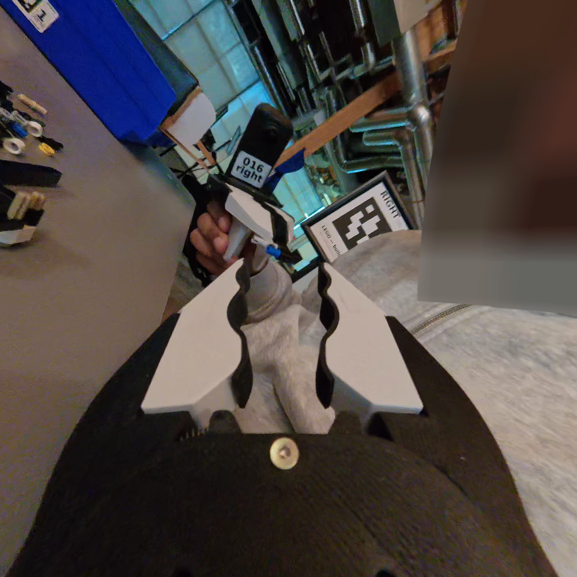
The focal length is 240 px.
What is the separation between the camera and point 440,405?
6.3cm

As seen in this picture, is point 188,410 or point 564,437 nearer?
point 188,410

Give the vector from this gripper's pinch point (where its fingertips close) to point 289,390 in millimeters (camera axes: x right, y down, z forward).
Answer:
(1, 87, 19)

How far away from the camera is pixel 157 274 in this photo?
209 mm

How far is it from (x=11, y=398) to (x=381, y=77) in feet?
12.273

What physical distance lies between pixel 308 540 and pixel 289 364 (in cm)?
14.7

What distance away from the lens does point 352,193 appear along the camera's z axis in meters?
0.738

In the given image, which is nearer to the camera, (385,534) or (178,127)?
(385,534)

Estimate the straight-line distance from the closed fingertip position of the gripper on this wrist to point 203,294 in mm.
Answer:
63

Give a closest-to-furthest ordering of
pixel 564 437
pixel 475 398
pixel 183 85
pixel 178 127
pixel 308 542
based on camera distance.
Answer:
pixel 308 542 → pixel 564 437 → pixel 475 398 → pixel 183 85 → pixel 178 127

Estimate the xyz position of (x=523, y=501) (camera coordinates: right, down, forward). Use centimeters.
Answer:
(11.0, 10.0, 11.3)

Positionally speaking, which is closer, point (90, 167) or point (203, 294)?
point (203, 294)

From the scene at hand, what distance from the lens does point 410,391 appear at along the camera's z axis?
66mm

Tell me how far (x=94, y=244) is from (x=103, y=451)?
154mm

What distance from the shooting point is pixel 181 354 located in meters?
0.076

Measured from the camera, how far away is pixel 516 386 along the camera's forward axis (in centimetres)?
15.4

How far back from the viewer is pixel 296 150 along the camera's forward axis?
8.223 ft

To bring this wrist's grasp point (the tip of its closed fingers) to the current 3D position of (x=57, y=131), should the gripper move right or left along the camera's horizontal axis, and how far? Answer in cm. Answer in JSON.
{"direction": "left", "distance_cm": 19.7}

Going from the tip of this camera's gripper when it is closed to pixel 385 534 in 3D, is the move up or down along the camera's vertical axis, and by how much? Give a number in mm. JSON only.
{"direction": "down", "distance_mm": 55}

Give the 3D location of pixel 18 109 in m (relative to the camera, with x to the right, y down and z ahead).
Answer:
(-0.185, -0.123, 0.166)

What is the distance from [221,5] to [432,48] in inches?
179.28

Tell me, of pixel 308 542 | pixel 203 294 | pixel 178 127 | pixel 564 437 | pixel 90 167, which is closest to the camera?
pixel 308 542

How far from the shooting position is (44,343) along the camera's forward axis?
0.097 m

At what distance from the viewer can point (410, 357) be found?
7.6 cm

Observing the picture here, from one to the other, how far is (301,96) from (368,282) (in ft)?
16.451

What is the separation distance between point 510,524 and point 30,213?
0.602 ft

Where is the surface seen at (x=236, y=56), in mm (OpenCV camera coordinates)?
(-1072, -4772, 4976)
